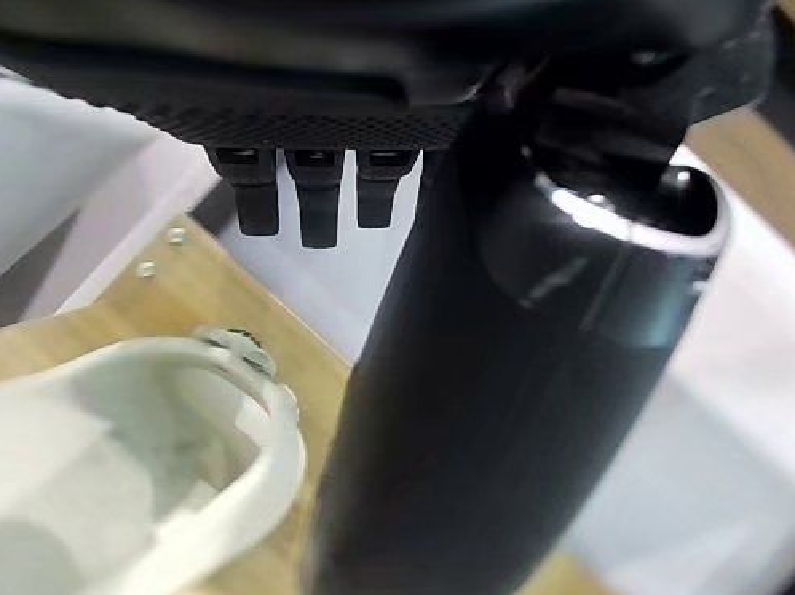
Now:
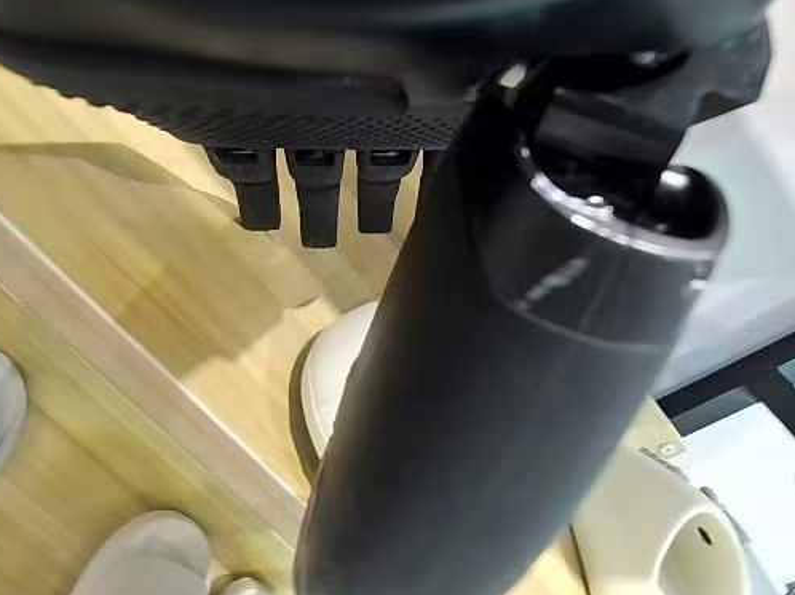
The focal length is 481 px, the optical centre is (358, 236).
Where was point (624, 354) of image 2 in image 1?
on the gripper
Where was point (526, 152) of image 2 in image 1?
on the gripper
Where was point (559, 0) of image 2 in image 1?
on the gripper
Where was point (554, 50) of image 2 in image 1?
on the gripper
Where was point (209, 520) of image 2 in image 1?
out of view
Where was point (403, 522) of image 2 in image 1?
on the gripper
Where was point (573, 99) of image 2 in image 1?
on the gripper
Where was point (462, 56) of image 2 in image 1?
on the gripper
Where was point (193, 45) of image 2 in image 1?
on the gripper
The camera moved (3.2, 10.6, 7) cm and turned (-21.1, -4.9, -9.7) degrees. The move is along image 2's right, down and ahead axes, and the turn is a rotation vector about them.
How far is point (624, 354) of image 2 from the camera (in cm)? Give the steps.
In image 1: it moves with the camera, so can't triangulate
Estimated depth ≈ 4.9 cm
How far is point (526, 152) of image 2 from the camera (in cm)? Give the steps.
In image 1: it moves with the camera, so can't triangulate
Estimated depth ≈ 5.0 cm
